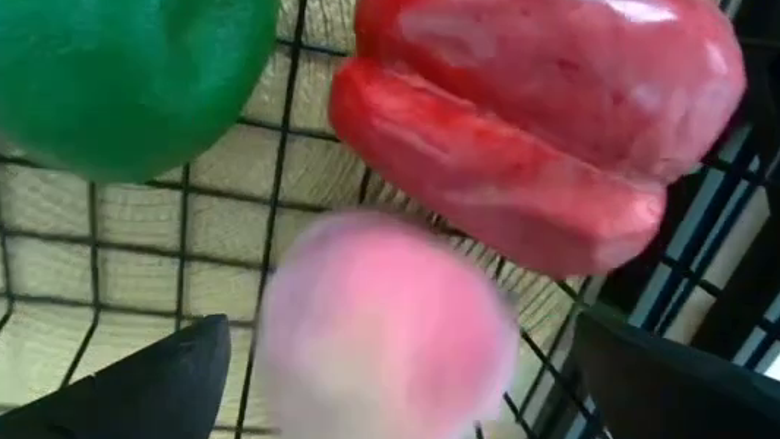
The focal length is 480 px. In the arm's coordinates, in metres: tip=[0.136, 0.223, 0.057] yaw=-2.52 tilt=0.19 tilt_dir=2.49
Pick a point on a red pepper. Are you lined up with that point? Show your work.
Red pepper: pixel (533, 101)
Going straight down, the gripper lands at: (383, 202)
Gap right in the picture ≈ 0.023 m
Gap up in the picture ≈ 0.050 m
Picture right, in the arm's axes = (cos(yaw), sin(yaw)) = (cos(-2.52), sin(-2.52)) = (-0.813, -0.582)
Picture up, in the arm's axes = (-sin(yaw), cos(yaw)) = (0.582, -0.813)
Move = gap right * picture right + gap up * picture up = 0.023 * (-0.813, -0.582) + 0.050 * (0.582, -0.813) = (0.010, -0.054) m
Target = tip + move = (0.136, 0.223) + (0.010, -0.054) = (0.146, 0.169) m
Length of the move = sqrt(0.010^2 + (-0.054)^2) = 0.055 m
Lined up (within 0.02 m)? 0.055 >= 0.02, so no
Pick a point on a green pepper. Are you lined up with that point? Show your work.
Green pepper: pixel (107, 73)
Going straight down, the gripper lands at: (383, 202)
Gap right in the picture ≈ -0.057 m
Gap up in the picture ≈ 0.056 m
Picture right, in the arm's axes = (cos(yaw), sin(yaw)) = (cos(-2.52), sin(-2.52)) = (-0.813, -0.582)
Picture up, in the arm's axes = (-sin(yaw), cos(yaw)) = (0.582, -0.813)
Move = gap right * picture right + gap up * picture up = -0.057 * (-0.813, -0.582) + 0.056 * (0.582, -0.813) = (0.079, -0.012) m
Target = tip + move = (0.136, 0.223) + (0.079, -0.012) = (0.215, 0.211) m
Length of the move = sqrt(0.079^2 + (-0.012)^2) = 0.080 m
Lined up (within 0.02 m)? 0.080 >= 0.02, so no
